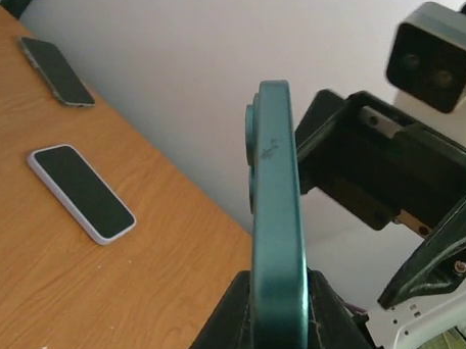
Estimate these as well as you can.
Q1. What's the overall length of the phone at x=68, y=177 in centimetres?
A1. 15.3

